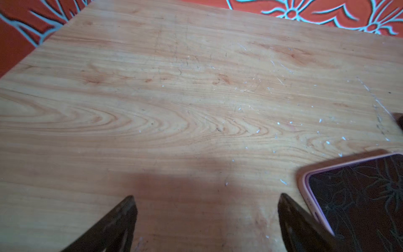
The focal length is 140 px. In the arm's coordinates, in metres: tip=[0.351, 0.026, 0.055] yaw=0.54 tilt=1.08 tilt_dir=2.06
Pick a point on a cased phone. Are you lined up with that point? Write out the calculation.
Cased phone: pixel (359, 200)
Going straight down, the gripper lands at: (199, 209)
Error right in the image ≈ 0.160 m
Error up in the image ≈ 0.006 m
Image right, in the arm's axes = (cos(yaw), sin(yaw)) = (cos(0.54), sin(0.54)) = (0.858, 0.514)
Image up, in the arm's axes = (-sin(yaw), cos(yaw)) = (-0.514, 0.858)
Move = error right * image right + error up * image up = 0.160 * (0.858, 0.514) + 0.006 * (-0.514, 0.858) = (0.134, 0.087) m
Target = tip + move = (0.351, 0.026) + (0.134, 0.087) = (0.485, 0.113) m
Length of the move = sqrt(0.134^2 + 0.087^2) = 0.160 m
Lined up (within 0.02 m)? 0.160 >= 0.02, so no
